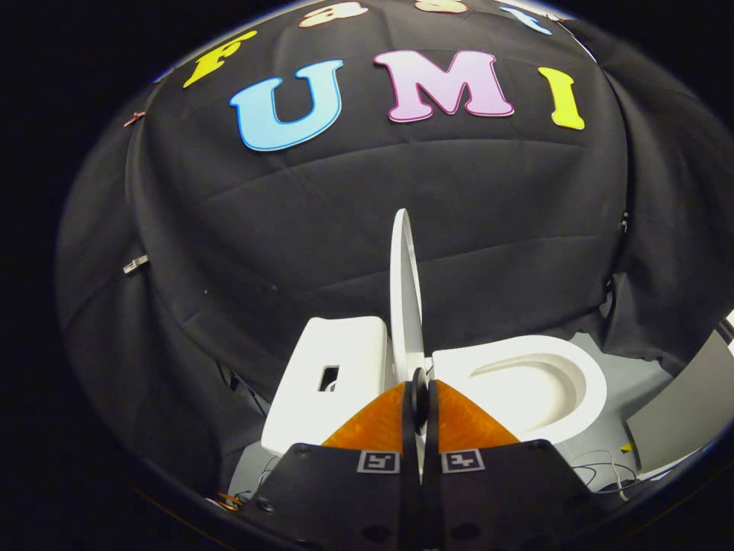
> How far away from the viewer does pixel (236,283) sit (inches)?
29.7 inches
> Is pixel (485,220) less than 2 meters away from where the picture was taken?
yes
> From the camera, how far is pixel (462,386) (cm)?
49.4 centimeters
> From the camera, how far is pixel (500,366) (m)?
0.555 meters
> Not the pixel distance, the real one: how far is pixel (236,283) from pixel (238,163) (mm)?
436 millimeters
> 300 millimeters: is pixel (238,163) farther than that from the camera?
yes
